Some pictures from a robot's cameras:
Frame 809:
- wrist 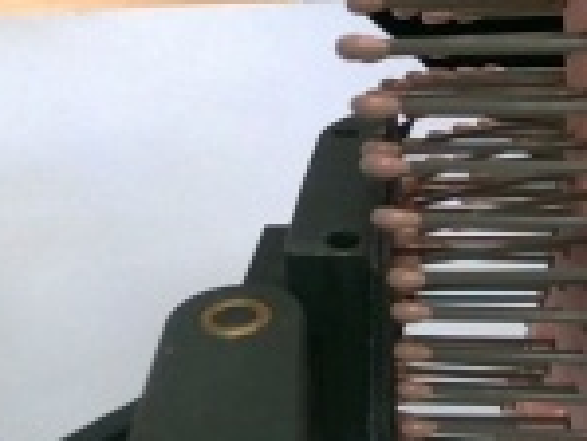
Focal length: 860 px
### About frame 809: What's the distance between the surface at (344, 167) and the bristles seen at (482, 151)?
about 2.0 centimeters

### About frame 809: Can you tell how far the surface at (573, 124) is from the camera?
about 7.7 centimeters

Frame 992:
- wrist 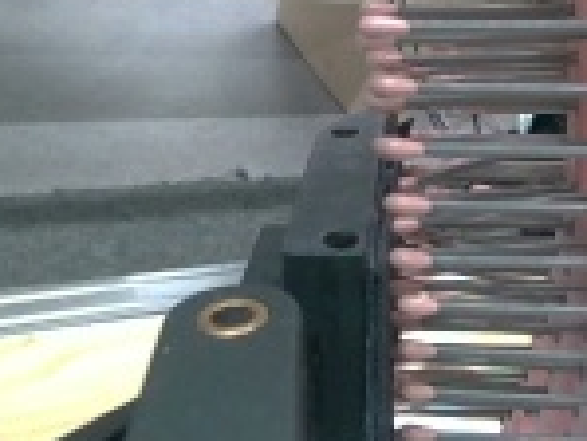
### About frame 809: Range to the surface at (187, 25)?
about 47.7 centimeters

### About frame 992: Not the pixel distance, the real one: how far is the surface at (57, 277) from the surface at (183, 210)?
about 24.9 centimeters

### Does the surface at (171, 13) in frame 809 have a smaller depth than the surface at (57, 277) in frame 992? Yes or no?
yes

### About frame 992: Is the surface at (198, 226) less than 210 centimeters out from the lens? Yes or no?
yes

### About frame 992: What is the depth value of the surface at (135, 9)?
about 200.2 centimeters

